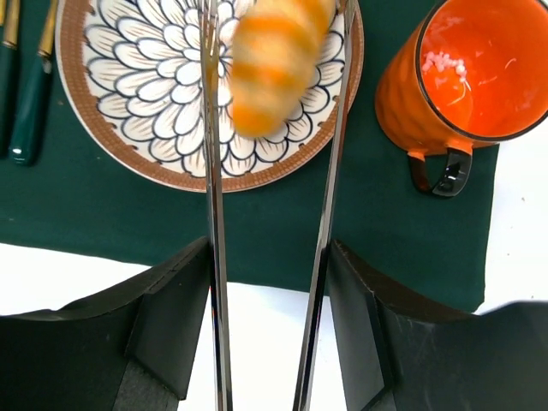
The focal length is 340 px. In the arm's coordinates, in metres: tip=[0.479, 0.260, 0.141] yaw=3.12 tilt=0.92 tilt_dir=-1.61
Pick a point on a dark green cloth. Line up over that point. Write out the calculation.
Dark green cloth: at (258, 232)
Where the gripper would land: (271, 234)
Offset right in the picture ≈ -0.011 m
Offset up in the picture ≈ 0.002 m
Picture right, in the arm's axes = (cos(yaw), sin(yaw)) = (cos(3.12), sin(3.12)) = (-1.000, 0.022)
Picture up, in the arm's axes = (-sin(yaw), cos(yaw)) = (-0.022, -1.000)
Move = offset right × picture right + offset up × picture up = -0.011 × (-1.000, 0.022) + 0.002 × (-0.022, -1.000) = (0.011, -0.002) m
Goal = tip + move = (0.479, 0.260) + (0.011, -0.002) = (0.490, 0.258) m
Length of the move = √(0.011² + (-0.002)²) = 0.011 m
Already lined up (within 0.02 m)? 0.011 < 0.02, so yes
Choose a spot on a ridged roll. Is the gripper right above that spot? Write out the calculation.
Ridged roll: at (274, 69)
Where the gripper would land: (271, 234)
Offset right in the picture ≈ 0.002 m
Offset up in the picture ≈ 0.107 m
Picture right, in the arm's axes = (cos(yaw), sin(yaw)) = (cos(3.12), sin(3.12)) = (-1.000, 0.022)
Picture up, in the arm's axes = (-sin(yaw), cos(yaw)) = (-0.022, -1.000)
Move = offset right × picture right + offset up × picture up = 0.002 × (-1.000, 0.022) + 0.107 × (-0.022, -1.000) = (-0.004, -0.107) m
Goal = tip + move = (0.479, 0.260) + (-0.004, -0.107) = (0.475, 0.153) m
Length of the move = √((-0.004)² + (-0.107)²) = 0.107 m
Lined up (within 0.02 m)? 0.107 ≥ 0.02, so no
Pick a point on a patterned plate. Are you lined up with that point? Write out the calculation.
Patterned plate: at (129, 95)
Where the gripper would land: (271, 234)
Offset right in the picture ≈ -0.105 m
Offset up in the picture ≈ 0.103 m
Picture right, in the arm's axes = (cos(yaw), sin(yaw)) = (cos(3.12), sin(3.12)) = (-1.000, 0.022)
Picture up, in the arm's axes = (-sin(yaw), cos(yaw)) = (-0.022, -1.000)
Move = offset right × picture right + offset up × picture up = -0.105 × (-1.000, 0.022) + 0.103 × (-0.022, -1.000) = (0.103, -0.105) m
Goal = tip + move = (0.479, 0.260) + (0.103, -0.105) = (0.582, 0.155) m
Length of the move = √(0.103² + (-0.105)²) = 0.147 m
Lined up (within 0.02 m)? 0.147 ≥ 0.02, so no
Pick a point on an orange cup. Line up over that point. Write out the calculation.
Orange cup: at (454, 86)
Where the gripper would land: (271, 234)
Offset right in the picture ≈ 0.138 m
Offset up in the picture ≈ 0.114 m
Picture right, in the arm's axes = (cos(yaw), sin(yaw)) = (cos(3.12), sin(3.12)) = (-1.000, 0.022)
Picture up, in the arm's axes = (-sin(yaw), cos(yaw)) = (-0.022, -1.000)
Move = offset right × picture right + offset up × picture up = 0.138 × (-1.000, 0.022) + 0.114 × (-0.022, -1.000) = (-0.141, -0.111) m
Goal = tip + move = (0.479, 0.260) + (-0.141, -0.111) = (0.338, 0.149) m
Length of the move = √((-0.141)² + (-0.111)²) = 0.179 m
Already lined up (within 0.02 m)? 0.179 ≥ 0.02, so no
